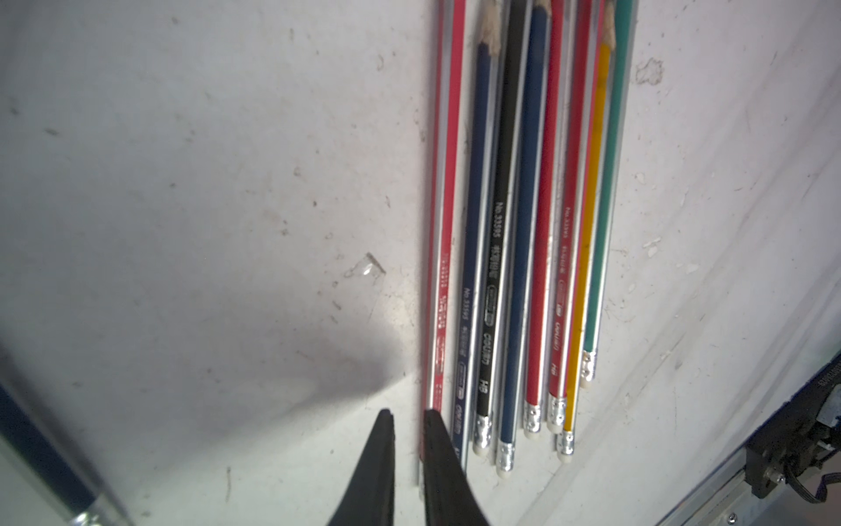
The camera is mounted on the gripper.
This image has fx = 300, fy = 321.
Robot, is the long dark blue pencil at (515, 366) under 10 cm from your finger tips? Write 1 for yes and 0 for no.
1
